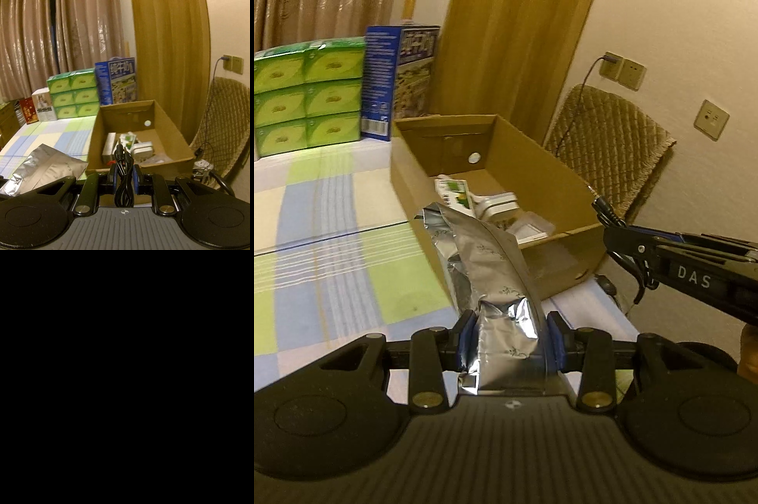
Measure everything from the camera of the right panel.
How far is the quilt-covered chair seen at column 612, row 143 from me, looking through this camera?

It's roughly 79.8 centimetres from the lens.

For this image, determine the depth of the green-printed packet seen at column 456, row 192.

47.6 centimetres.

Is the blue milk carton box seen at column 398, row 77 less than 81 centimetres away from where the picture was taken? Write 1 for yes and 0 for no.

1

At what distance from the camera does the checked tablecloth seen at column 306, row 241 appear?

Estimated at 36.8 centimetres.

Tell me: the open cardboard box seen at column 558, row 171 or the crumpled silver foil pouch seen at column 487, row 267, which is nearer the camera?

the crumpled silver foil pouch

